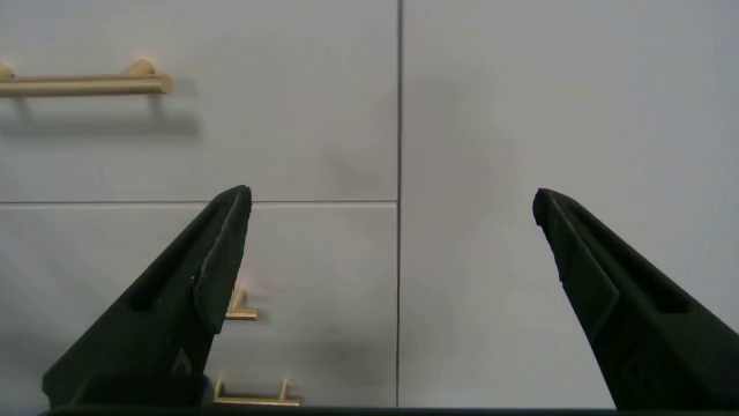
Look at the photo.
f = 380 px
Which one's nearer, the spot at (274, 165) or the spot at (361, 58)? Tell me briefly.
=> Going with the spot at (361, 58).
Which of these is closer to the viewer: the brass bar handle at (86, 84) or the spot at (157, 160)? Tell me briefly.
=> The brass bar handle at (86, 84).
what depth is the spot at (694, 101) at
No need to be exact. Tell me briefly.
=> Depth: 23 centimetres.
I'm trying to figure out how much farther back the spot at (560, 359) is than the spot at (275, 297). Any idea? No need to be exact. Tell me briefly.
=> The spot at (560, 359) is 9 centimetres farther back.
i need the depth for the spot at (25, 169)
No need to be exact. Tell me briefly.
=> Roughly 27 centimetres from the viewpoint.
